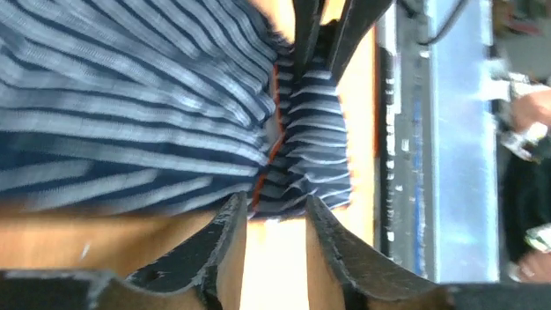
The gap between the jaw tips and the striped cloth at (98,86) is about 7.5 cm.
